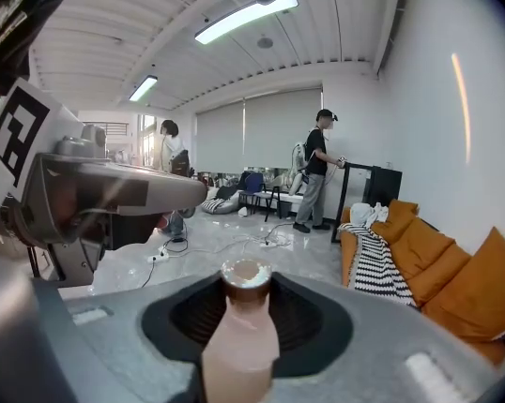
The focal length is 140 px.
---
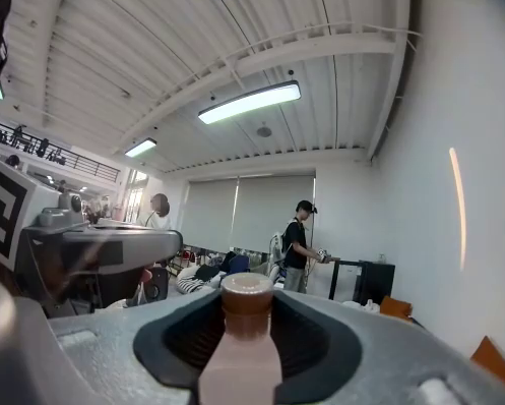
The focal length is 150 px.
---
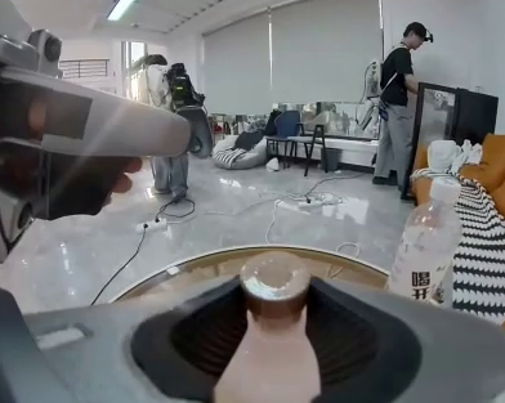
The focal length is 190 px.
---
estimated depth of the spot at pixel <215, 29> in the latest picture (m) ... 3.2
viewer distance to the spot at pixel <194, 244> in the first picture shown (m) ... 1.7
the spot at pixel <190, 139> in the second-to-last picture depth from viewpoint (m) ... 3.0
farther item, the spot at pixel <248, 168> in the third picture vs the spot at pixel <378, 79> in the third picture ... spot at pixel <248, 168> in the third picture
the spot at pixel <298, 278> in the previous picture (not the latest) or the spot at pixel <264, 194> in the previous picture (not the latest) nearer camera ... spot at pixel <298, 278> in the previous picture (not the latest)
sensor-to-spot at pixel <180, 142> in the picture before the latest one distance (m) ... 3.1
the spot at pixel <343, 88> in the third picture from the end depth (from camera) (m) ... 1.9
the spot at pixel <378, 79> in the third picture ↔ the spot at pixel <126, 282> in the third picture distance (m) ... 2.7
